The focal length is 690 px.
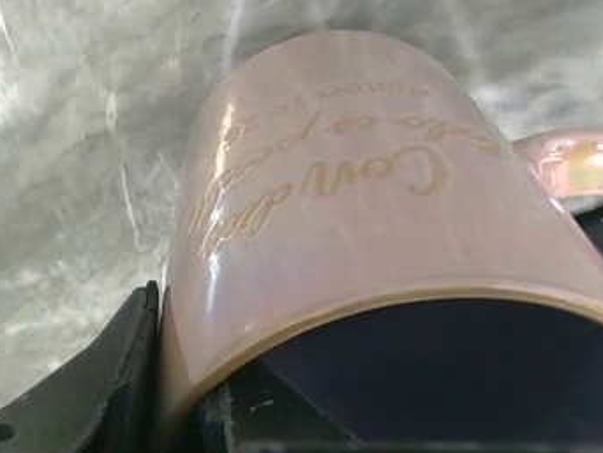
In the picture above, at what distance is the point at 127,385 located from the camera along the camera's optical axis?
0.300 ft

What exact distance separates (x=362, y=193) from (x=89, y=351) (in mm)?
49

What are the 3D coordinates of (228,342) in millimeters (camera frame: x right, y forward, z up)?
(-10, 95, -16)

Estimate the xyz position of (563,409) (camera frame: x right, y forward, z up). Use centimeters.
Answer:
(4.9, 13.7, -3.5)

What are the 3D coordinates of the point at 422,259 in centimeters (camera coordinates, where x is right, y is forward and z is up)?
(1.6, 9.4, -0.4)

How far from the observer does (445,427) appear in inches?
5.84

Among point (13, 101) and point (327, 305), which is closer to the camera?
point (327, 305)

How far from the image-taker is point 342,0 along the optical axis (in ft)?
0.706

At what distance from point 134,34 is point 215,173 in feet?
0.282

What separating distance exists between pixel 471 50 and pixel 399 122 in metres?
0.114

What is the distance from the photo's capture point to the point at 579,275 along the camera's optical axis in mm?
100

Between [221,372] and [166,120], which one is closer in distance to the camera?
[221,372]

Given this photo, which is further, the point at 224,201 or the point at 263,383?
the point at 224,201

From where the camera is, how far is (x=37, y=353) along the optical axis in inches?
9.46

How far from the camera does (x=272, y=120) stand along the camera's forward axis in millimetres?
144

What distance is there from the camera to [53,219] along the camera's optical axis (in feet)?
0.722

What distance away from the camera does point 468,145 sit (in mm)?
129

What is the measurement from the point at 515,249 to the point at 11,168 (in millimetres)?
165

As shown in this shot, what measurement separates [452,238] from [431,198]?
0.45 inches

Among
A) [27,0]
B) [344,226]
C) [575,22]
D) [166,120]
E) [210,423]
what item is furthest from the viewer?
[575,22]

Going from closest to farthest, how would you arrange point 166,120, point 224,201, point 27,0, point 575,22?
point 224,201
point 27,0
point 166,120
point 575,22

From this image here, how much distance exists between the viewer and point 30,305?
9.10 inches
